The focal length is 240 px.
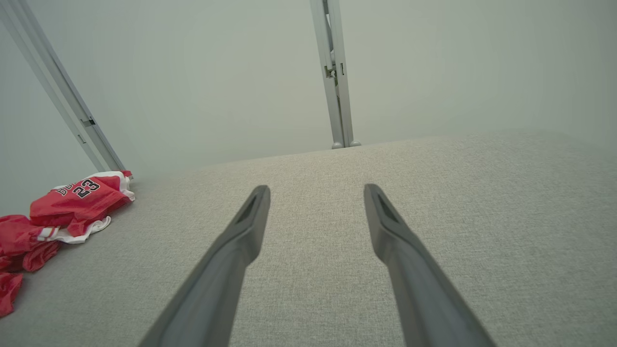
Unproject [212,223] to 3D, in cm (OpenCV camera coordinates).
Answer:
(-14.0, 7.4, 35.0)

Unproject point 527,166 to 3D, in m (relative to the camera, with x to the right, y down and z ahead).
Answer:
(0.316, -0.010, 0.332)

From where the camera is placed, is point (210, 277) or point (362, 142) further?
point (362, 142)

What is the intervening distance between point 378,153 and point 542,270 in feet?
0.943

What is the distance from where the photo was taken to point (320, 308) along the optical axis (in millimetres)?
216

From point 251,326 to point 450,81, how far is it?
31.59 inches

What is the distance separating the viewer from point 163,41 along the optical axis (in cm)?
76.9

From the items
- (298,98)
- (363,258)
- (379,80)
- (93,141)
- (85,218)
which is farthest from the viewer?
(93,141)

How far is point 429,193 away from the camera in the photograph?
314 millimetres

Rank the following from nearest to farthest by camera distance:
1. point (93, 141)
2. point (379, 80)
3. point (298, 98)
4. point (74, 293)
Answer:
point (74, 293) < point (379, 80) < point (298, 98) < point (93, 141)

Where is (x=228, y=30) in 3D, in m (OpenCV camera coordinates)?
(-0.246, -0.445, 0.729)

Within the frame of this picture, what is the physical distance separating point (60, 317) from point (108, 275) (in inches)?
2.48

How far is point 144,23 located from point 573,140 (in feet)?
3.733

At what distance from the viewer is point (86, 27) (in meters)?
0.776

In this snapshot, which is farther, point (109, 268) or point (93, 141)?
point (93, 141)

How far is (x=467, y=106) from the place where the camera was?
2.394ft

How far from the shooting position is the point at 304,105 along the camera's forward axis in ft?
2.677

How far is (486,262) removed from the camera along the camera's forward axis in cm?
22.1

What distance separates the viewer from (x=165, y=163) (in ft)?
3.379

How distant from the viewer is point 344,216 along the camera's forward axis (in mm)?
306

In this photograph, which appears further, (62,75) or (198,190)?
(62,75)

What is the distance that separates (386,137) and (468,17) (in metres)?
0.395

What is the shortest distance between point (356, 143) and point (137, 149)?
92.3 cm
